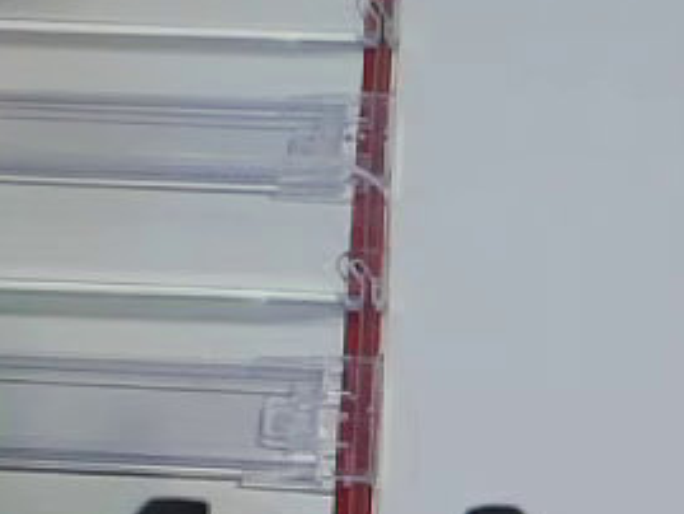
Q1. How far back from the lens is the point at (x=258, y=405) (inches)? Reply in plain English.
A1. The depth of the point at (x=258, y=405) is 13.4 inches.

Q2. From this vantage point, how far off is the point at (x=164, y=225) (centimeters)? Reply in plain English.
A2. The estimated depth of the point at (x=164, y=225) from the camera is 38.4 centimeters.

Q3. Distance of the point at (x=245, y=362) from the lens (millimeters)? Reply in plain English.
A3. Relative to the camera, the point at (x=245, y=362) sits at a depth of 350 millimeters.

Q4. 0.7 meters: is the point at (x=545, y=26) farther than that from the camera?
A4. No

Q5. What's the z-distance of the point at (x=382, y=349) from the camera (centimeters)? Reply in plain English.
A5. In camera coordinates, the point at (x=382, y=349) has a depth of 35.3 centimeters.

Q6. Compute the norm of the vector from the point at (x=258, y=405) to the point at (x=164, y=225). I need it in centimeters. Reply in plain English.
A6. As the crow flies, the point at (x=258, y=405) to the point at (x=164, y=225) is 7.4 centimeters.

